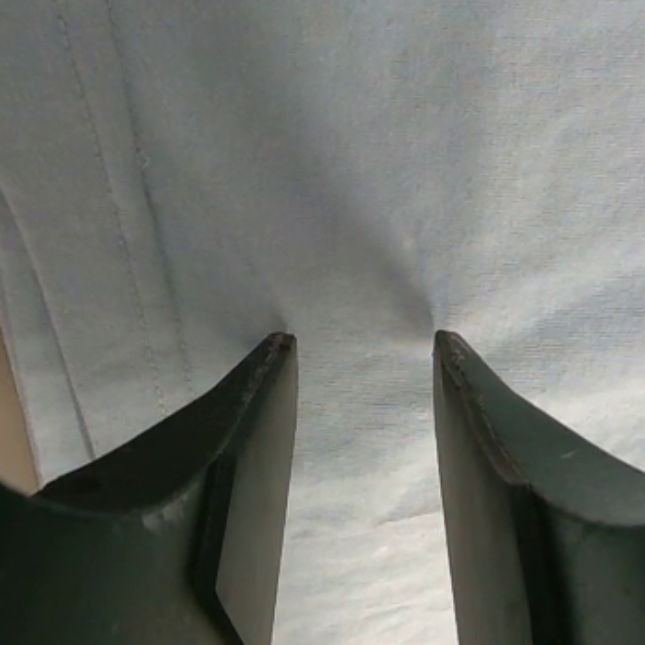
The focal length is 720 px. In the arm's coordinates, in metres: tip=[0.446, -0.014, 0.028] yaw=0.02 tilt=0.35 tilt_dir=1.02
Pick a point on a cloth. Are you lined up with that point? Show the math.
Cloth: at (533, 89)
Going straight down, the gripper lands at: (355, 325)
Gap right in the image ≈ 0.033 m
Gap up in the image ≈ 0.051 m
Image right, in the arm's axes = (cos(yaw), sin(yaw)) = (cos(0.02), sin(0.02)) = (1.000, 0.020)
Image up, in the arm's axes = (-sin(yaw), cos(yaw)) = (-0.020, 1.000)
Move = gap right * image right + gap up * image up = 0.033 * (1.000, 0.020) + 0.051 * (-0.020, 1.000) = (0.032, 0.052) m
Goal = tip + move = (0.446, -0.014) + (0.032, 0.052) = (0.478, 0.038) m
Distance to move = sqrt(0.032^2 + 0.052^2) = 0.061 m
Lined up (within 0.02 m)? 0.061 >= 0.02, so no
